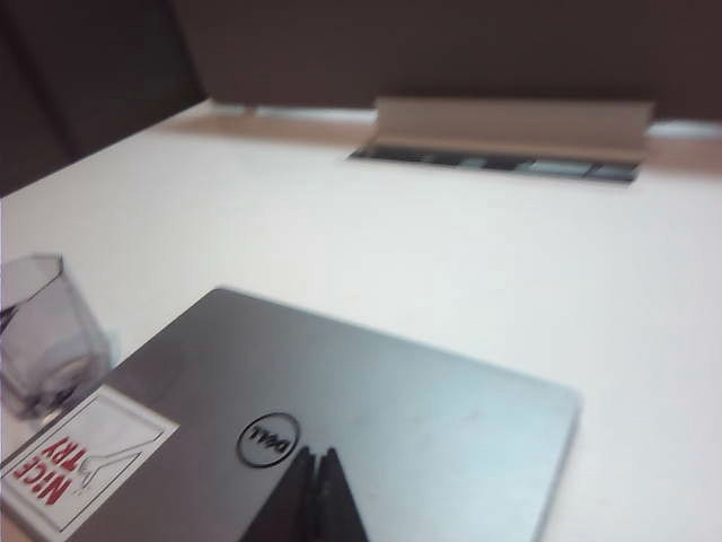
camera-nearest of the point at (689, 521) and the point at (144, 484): the point at (689, 521)
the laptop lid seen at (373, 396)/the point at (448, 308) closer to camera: the laptop lid seen at (373, 396)
